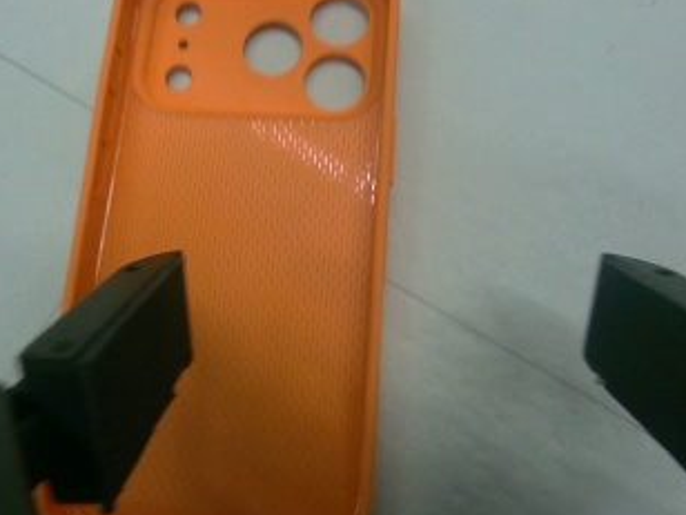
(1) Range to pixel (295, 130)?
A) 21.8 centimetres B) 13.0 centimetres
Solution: B) 13.0 centimetres
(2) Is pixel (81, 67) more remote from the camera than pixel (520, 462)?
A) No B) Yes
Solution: B) Yes
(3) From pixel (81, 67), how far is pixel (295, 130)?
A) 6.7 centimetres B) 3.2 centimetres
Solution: A) 6.7 centimetres
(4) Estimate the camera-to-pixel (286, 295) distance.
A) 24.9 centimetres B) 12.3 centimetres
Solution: B) 12.3 centimetres
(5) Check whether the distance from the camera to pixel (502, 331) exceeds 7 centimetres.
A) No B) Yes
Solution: B) Yes
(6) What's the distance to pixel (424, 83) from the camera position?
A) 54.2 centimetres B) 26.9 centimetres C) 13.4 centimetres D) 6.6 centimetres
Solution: C) 13.4 centimetres
